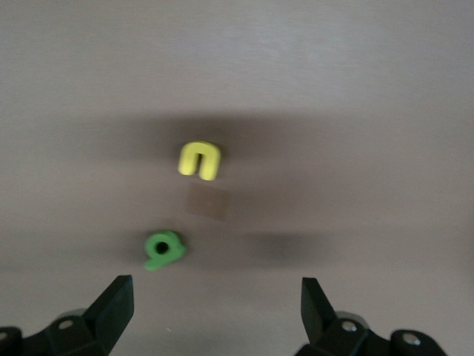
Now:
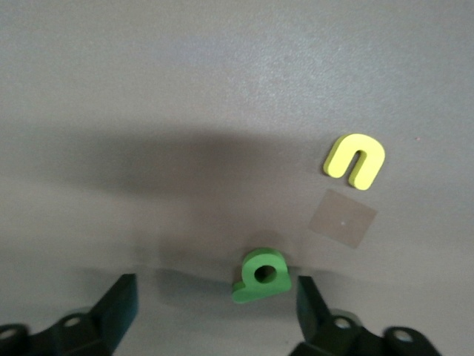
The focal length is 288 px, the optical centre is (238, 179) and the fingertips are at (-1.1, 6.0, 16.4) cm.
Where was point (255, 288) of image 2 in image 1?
[158, 258]
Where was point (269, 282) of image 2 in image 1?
[166, 253]
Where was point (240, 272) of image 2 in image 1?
[145, 249]
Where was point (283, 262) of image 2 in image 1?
[173, 238]
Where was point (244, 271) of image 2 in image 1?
[147, 248]
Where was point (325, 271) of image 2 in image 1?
[207, 239]
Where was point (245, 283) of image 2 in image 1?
[150, 256]
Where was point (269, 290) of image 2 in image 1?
[167, 258]
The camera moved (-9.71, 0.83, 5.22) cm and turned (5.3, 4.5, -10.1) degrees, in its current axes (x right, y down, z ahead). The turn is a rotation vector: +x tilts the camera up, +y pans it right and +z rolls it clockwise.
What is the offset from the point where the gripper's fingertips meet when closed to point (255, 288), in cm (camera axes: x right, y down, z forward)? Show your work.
Same point in image 1: (158, 258)
Lens distortion: small
With the camera's turn undone = (158, 258) rotated by (-5.3, -4.5, 10.1) degrees = (115, 272)
Disparity in x = 115 - 255 = -140 px
Pixels from centre = 115 - 238 = -123 px
Depth = (focal length * move right - pixels from centre * move ahead) / disparity = (288 * (-9.71) - (-123) * 5.22) / (-140) = (-2796.48 - (-642.06)) / (-140) = -2154.42 / (-140) = 15.4 cm
Right of the camera = (x - centre x) * depth / focal length = (255 - 238) * 15.4 / 288 = 0.9 cm
Down from the camera = (y - centre y) * depth / focal length = (288 - 179) * 15.4 / 288 = 5.8 cm
From the fingertips = (right, down, depth) - fingertips = (0.9, 5.8, 15.4) - (-1.1, 6.0, 16.4) = (2.0, -0.2, -1.0) cm
Between the fingers? yes
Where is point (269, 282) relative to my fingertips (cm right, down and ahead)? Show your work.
Same point in image 1: (166, 253)
Lens distortion: small
With the camera's turn undone = (166, 253) rotated by (-5.3, -4.5, 10.1) degrees = (124, 268)
Disparity in x = 124 - 269 = -145 px
Pixels from centre = 124 - 238 = -114 px
Depth = (focal length * move right - pixels from centre * move ahead) / disparity = (288 * (-9.71) - (-114) * 5.22) / (-145) = (-2796.48 - (-595.08)) / (-145) = -2201.4 / (-145) = 15.2 cm
Right of the camera = (x - centre x) * depth / focal length = (269 - 238) * 15.2 / 288 = 1.6 cm
Down from the camera = (y - centre y) * depth / focal length = (282 - 179) * 15.2 / 288 = 5.4 cm
From the fingertips = (right, down, depth) - fingertips = (1.6, 5.4, 15.2) - (-1.1, 6.0, 16.4) = (2.7, -0.6, -1.2) cm
Between the fingers? maybe
